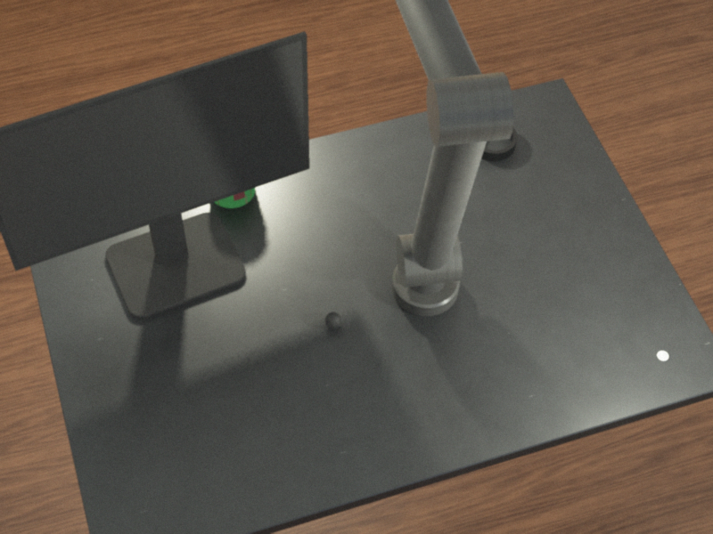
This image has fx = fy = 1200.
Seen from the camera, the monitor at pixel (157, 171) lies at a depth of 1.93 meters.
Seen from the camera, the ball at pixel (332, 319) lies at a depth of 2.07 meters.
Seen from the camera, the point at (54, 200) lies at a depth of 1.88 meters.
